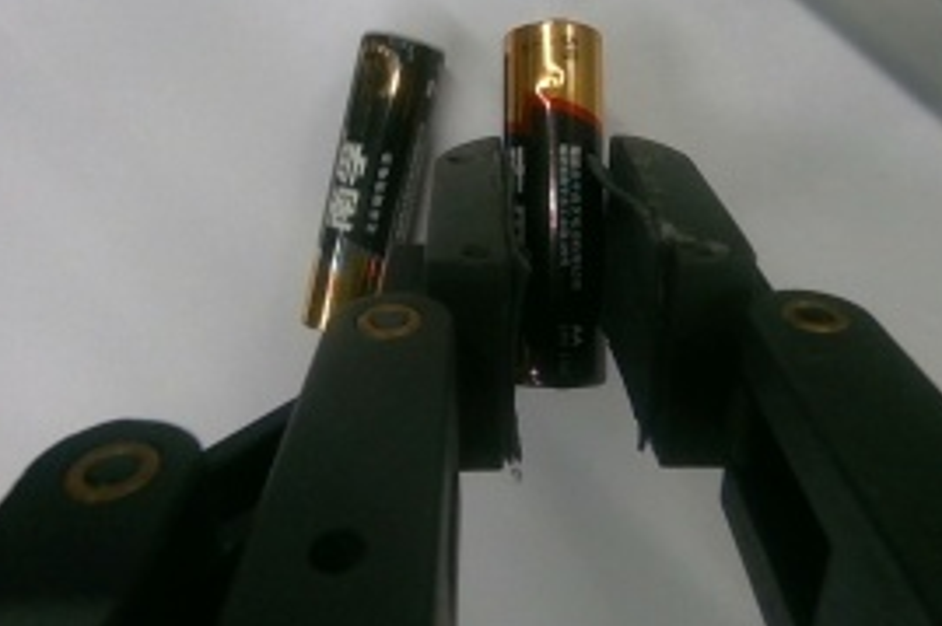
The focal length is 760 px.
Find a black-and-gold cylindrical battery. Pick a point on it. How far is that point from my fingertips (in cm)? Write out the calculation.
Where the fingertips would meet: at (559, 264), depth ≈ 11.2 cm
Black-and-gold cylindrical battery: at (555, 50), depth ≈ 10.0 cm
Ahead = object depth − fingertip depth = 10.0 − 11.2 = -1.2 cm
Right of the fingertips ≈ -0.2 cm
Down from the fingertips ≈ -2.9 cm
Distance = √(ahead² + right² + down²) = √((-1.2)² + (-0.2)² + (-2.9)²) = 3.1 cm
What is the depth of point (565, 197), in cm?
9.9
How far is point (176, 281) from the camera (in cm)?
14.2
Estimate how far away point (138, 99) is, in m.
0.144
